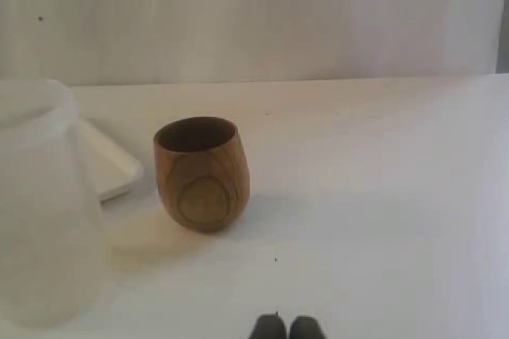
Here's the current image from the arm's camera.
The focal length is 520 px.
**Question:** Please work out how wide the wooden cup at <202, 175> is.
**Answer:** About 79 millimeters.

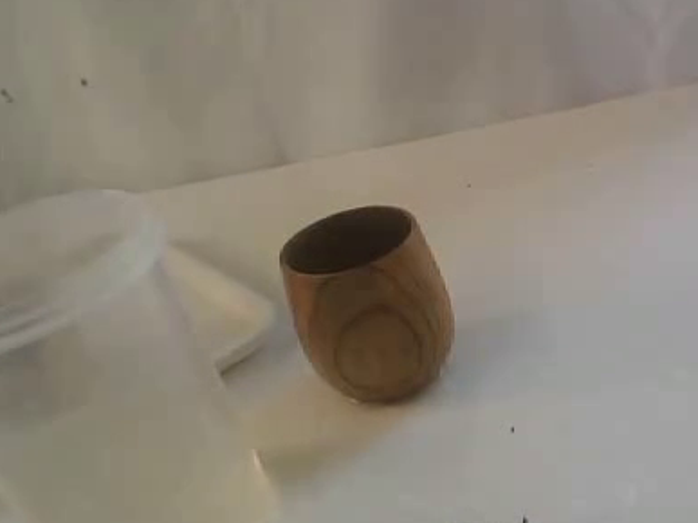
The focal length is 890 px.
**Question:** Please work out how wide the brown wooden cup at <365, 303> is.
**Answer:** About 79 millimeters.

